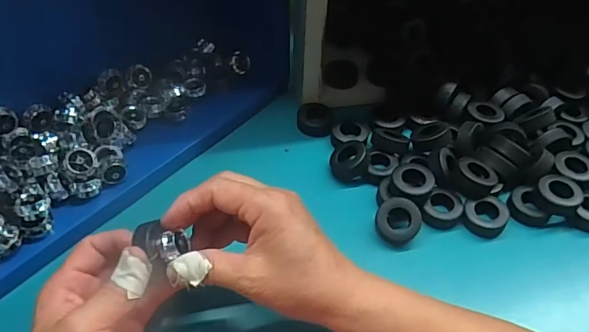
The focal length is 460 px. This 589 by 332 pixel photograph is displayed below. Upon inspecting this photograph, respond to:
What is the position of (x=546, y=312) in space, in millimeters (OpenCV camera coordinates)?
(199, 115, 362)

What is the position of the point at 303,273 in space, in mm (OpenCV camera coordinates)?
(6, 65, 277)

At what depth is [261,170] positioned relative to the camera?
45.5 cm

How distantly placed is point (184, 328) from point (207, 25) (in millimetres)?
368

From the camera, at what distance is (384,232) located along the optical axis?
1.293 ft

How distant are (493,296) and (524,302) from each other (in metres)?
0.023

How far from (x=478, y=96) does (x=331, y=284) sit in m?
0.317

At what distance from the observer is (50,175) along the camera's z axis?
0.382 m

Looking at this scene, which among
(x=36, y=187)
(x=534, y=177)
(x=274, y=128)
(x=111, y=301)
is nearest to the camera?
(x=111, y=301)

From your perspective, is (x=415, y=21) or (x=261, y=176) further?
(x=415, y=21)

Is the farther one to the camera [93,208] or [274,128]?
[274,128]

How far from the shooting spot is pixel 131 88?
1.539 ft

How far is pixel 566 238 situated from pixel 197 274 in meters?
0.329

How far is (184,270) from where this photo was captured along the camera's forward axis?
0.291m

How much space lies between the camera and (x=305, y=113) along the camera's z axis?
492mm

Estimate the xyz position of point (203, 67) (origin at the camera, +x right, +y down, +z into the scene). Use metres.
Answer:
(-0.102, -0.110, 0.515)

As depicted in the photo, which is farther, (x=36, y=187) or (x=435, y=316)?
(x=36, y=187)

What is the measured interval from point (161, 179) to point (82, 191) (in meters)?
0.069

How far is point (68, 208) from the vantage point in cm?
38.5

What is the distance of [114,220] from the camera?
40.4cm

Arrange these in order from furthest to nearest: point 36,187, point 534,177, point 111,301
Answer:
point 534,177
point 36,187
point 111,301

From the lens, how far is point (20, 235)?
1.164ft
